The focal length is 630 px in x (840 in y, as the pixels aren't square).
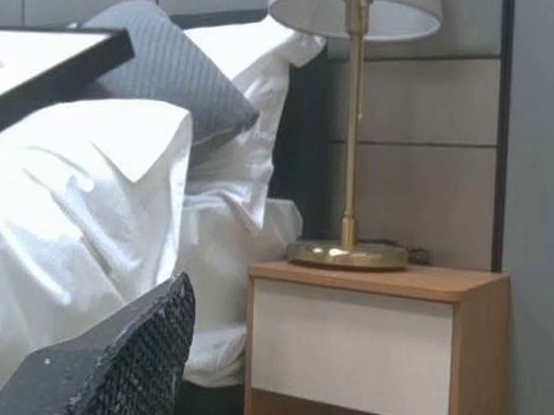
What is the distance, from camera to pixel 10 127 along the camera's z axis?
797 mm

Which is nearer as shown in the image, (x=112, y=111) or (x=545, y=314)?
(x=112, y=111)

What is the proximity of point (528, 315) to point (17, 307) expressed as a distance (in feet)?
2.74

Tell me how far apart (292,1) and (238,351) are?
19.41 inches

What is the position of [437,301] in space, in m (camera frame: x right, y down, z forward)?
(0.226, 0.099, 0.875)

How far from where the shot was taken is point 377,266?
103.2 cm

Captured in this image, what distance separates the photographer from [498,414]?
1.09 m

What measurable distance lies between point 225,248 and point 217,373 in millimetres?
147

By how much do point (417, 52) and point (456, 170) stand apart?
7.44 inches

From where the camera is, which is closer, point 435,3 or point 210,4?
point 435,3

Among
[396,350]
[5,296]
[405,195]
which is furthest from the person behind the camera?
[405,195]

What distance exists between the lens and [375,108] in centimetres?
126.6

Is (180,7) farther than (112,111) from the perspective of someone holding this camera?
Yes

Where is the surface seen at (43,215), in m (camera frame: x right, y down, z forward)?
(-0.230, 0.008, 0.707)

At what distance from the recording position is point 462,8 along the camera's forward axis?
1.17 m

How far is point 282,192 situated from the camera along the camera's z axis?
50.61 inches

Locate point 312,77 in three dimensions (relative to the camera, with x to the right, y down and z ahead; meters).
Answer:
(0.077, -0.193, 1.306)

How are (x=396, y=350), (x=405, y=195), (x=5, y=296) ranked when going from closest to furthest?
(x=5, y=296) → (x=396, y=350) → (x=405, y=195)

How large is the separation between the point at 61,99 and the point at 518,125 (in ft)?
2.43

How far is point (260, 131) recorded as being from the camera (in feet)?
3.77

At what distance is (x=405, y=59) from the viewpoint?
1.24 metres

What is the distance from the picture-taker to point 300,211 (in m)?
1.29

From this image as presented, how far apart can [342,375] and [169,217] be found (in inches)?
13.07
